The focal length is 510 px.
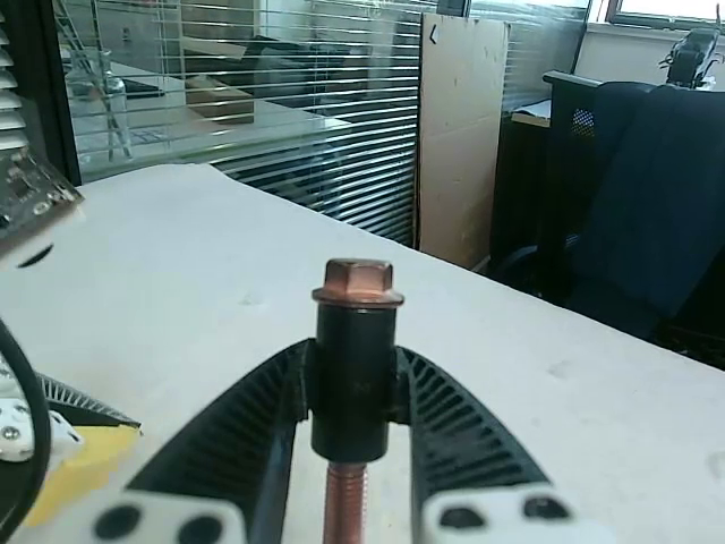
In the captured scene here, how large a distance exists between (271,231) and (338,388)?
51.7 centimetres

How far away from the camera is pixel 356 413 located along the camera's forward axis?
0.127 m

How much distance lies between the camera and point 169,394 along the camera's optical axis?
35.6cm

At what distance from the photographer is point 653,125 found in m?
0.580

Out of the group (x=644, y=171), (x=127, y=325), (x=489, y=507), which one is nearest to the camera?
(x=489, y=507)

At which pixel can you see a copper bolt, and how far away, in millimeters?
(359,285), 125 millimeters

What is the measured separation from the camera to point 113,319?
43.4 cm

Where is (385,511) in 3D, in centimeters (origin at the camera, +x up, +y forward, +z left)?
(-13.3, 28.4, -0.7)

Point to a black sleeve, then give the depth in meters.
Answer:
(354, 387), 0.126 meters

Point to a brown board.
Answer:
[459, 136]

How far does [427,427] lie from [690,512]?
0.285 meters

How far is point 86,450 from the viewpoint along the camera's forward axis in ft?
0.659

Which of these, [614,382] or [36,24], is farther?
[36,24]

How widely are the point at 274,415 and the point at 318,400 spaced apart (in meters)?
0.027

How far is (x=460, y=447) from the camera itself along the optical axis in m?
0.093

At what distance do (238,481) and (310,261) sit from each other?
0.482 m

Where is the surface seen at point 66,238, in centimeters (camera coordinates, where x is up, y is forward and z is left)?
(3.7, 56.0, 33.5)

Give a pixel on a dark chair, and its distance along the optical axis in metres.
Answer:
[646, 204], 0.596 metres

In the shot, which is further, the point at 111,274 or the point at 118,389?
the point at 111,274

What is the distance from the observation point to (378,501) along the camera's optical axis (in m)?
0.289

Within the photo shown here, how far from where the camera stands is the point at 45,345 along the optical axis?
15.49 inches
